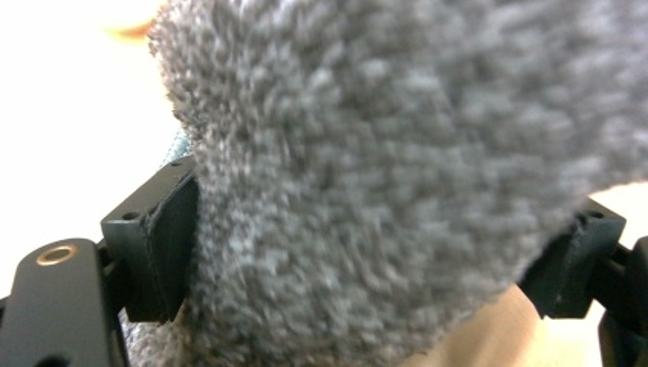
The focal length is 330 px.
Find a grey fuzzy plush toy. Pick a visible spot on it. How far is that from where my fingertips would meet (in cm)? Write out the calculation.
Where the fingertips would meet: at (338, 169), depth ≈ 10.8 cm
Grey fuzzy plush toy: at (382, 138), depth ≈ 5.4 cm
Forward = object depth - fingertip depth = 5.4 - 10.8 = -5.4 cm
Right of the fingertips ≈ 0.5 cm
Down from the fingertips ≈ -0.3 cm
Total distance = sqrt(forward^2 + right^2 + down^2) = sqrt((-5.4)^2 + 0.5^2 + (-0.3)^2) = 5.4 cm
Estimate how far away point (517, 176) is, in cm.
5.1
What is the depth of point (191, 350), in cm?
8.5
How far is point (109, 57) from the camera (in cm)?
15.4
